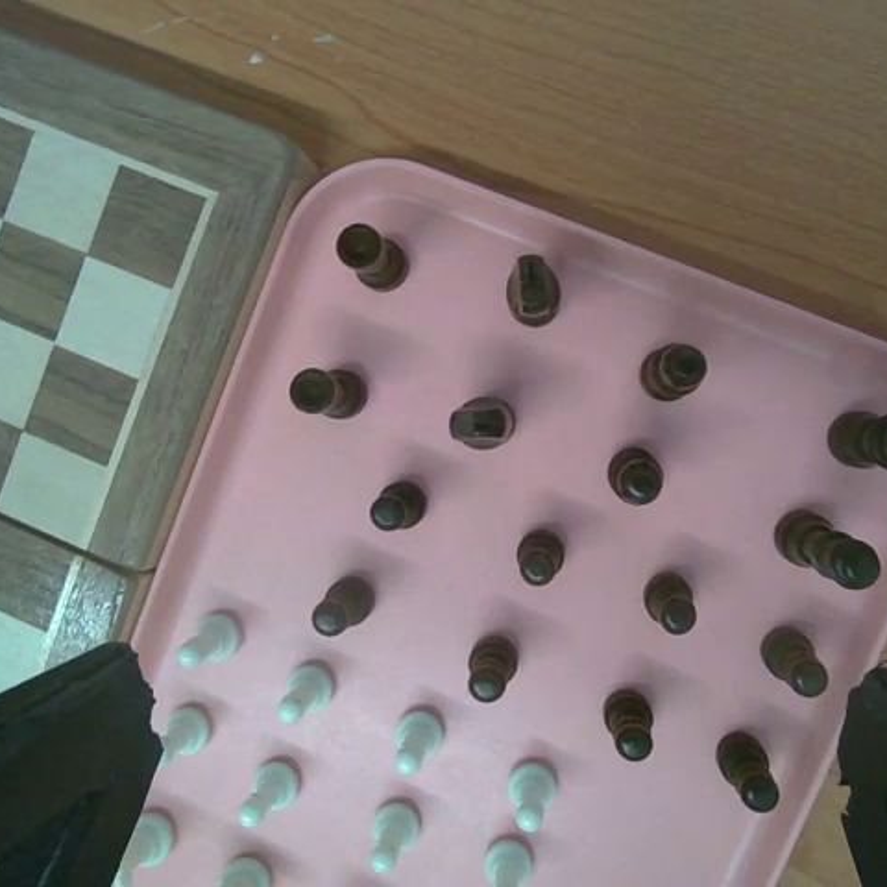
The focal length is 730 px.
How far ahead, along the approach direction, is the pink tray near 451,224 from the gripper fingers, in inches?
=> Approximately 6.7 in.
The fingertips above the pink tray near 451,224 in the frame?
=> No.
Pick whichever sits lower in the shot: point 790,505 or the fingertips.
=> The fingertips are lower in the shot.
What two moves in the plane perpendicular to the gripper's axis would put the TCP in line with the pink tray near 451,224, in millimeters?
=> It's 18 mm left and 34 mm up in the gripper's frame.
